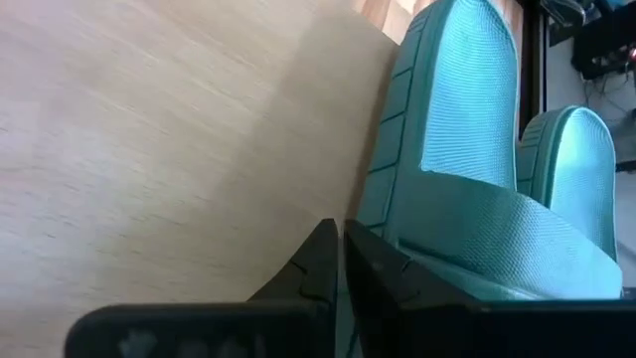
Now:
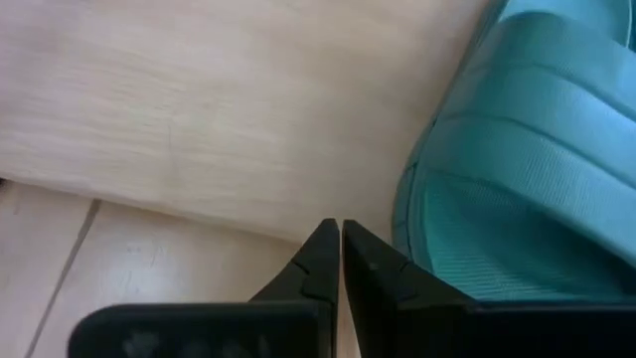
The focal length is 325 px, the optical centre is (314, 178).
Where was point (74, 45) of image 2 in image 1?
out of view
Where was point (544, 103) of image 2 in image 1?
hidden
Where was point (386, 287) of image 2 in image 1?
on the gripper
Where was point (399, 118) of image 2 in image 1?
[279, 225]
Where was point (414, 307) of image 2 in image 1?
on the gripper
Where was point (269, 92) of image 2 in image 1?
[94, 175]
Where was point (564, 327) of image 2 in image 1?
on the gripper
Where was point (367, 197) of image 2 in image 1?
hidden
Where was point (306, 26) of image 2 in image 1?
[182, 81]
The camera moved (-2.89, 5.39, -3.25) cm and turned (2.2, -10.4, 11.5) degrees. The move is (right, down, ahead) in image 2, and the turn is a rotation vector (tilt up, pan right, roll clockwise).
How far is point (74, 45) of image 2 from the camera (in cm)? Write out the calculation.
Same point in image 1: out of view, so can't triangulate
Estimated depth ~ 12.9 cm
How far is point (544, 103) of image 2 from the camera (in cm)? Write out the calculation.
Same point in image 1: hidden, so can't triangulate
Estimated depth ~ 12.0 cm
